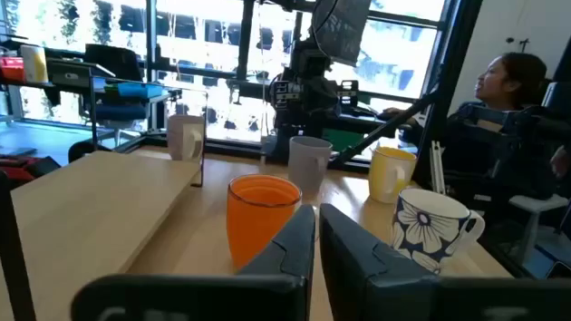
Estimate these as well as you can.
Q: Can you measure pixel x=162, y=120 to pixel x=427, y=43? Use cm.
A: 287.7
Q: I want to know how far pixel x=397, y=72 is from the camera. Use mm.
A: 3359
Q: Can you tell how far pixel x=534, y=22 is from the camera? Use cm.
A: 263.7
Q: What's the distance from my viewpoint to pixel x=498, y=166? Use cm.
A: 78.2
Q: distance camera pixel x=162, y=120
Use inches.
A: 88.7
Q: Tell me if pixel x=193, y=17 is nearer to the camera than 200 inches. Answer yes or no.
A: yes
